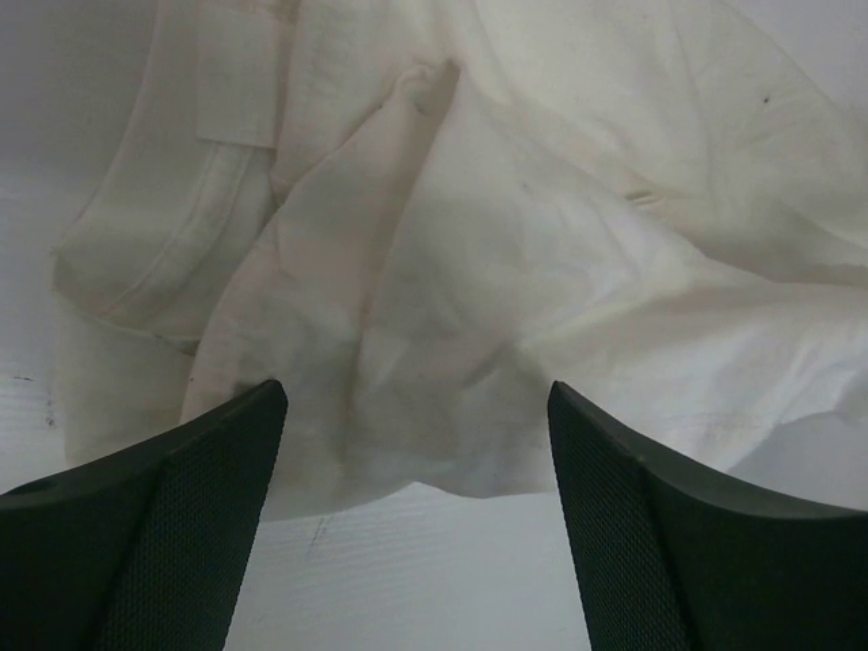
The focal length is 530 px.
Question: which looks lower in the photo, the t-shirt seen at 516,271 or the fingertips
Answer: the fingertips

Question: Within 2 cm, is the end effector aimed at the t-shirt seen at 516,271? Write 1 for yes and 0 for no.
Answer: 0

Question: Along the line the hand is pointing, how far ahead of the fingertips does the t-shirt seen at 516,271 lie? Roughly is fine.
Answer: 3 cm

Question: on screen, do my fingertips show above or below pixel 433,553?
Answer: above

